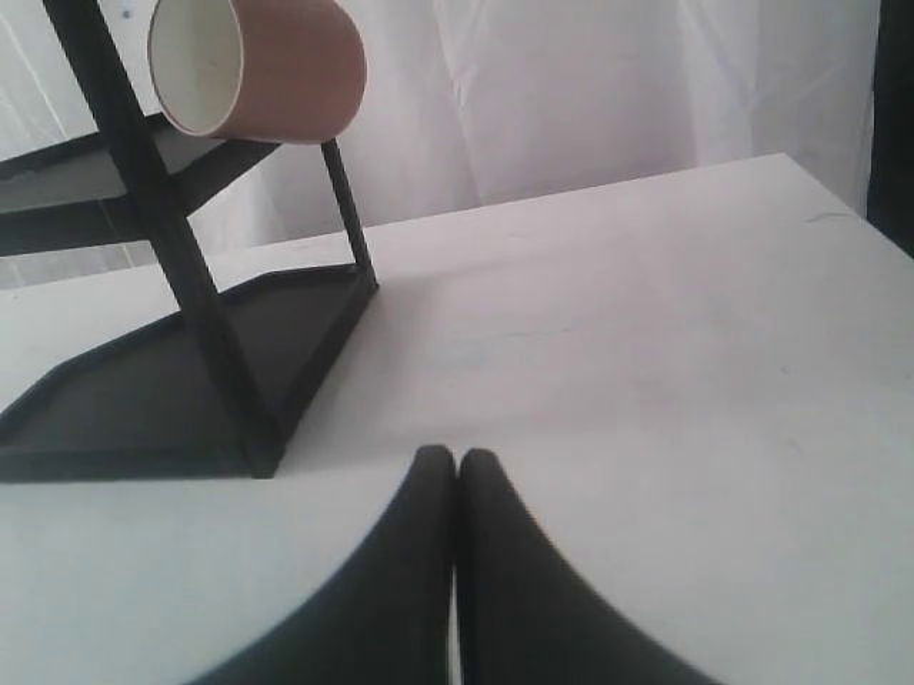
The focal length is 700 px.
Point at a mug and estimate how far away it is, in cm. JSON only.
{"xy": [264, 64], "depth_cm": 35.2}
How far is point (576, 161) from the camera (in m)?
0.83
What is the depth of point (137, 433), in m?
0.48
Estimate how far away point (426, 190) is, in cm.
85.5
